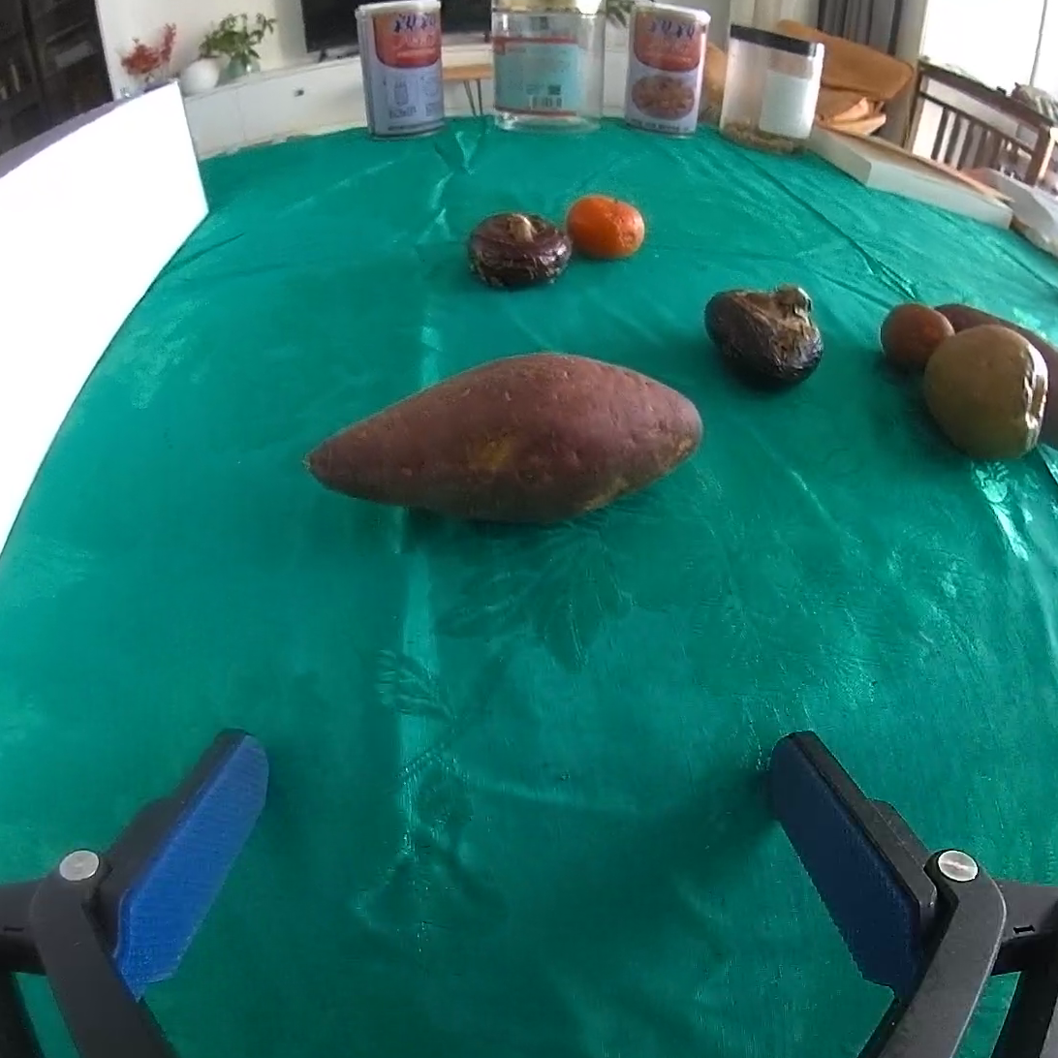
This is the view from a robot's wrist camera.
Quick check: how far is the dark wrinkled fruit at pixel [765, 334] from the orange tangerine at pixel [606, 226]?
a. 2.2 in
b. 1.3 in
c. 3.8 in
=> c
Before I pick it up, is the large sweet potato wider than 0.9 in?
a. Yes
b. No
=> a
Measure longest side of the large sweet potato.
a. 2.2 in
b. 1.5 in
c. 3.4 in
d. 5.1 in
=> c
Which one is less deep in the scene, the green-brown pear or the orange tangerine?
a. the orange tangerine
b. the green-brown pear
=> b
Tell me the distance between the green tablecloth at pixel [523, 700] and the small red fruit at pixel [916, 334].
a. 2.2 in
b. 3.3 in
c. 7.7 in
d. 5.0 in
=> c
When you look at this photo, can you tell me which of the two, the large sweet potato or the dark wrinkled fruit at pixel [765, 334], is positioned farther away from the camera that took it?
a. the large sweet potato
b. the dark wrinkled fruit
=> b
